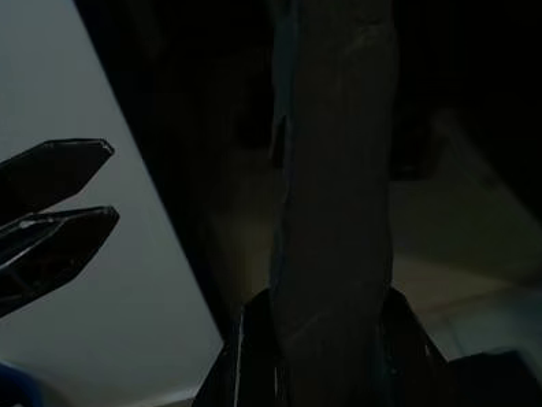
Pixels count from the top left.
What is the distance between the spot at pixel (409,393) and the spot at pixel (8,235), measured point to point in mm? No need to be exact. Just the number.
186

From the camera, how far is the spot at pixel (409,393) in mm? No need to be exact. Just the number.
68

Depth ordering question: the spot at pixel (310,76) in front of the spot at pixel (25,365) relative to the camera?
Yes.

